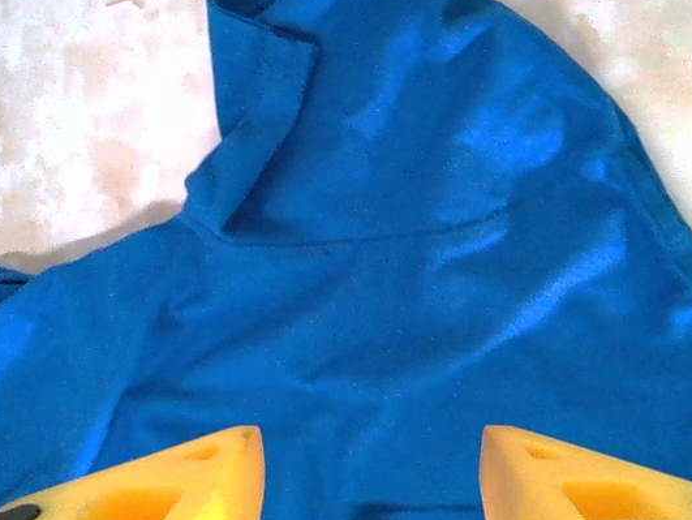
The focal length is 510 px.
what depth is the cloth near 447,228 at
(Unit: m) 0.22
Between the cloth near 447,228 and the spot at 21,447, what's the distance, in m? 0.31
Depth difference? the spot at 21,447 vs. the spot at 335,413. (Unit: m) 0.09
